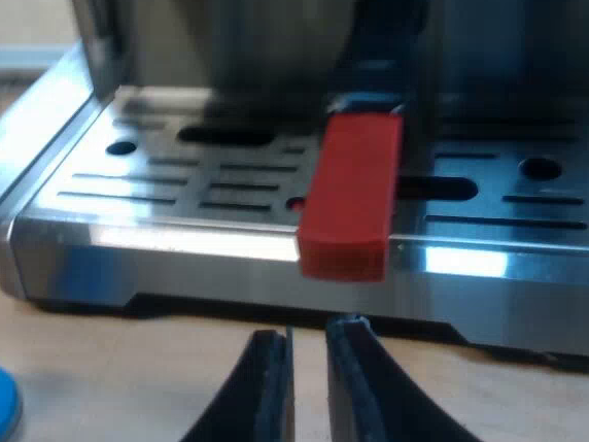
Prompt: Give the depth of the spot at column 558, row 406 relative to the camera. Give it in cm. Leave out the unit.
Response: 26.8

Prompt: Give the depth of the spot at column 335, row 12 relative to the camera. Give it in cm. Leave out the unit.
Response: 33.6

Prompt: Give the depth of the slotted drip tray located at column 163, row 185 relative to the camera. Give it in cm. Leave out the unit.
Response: 32.4

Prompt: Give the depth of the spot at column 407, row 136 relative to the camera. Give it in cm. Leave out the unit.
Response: 33.0

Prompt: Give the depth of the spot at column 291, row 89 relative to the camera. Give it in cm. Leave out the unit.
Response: 37.1

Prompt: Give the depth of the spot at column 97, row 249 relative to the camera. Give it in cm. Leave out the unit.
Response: 30.5

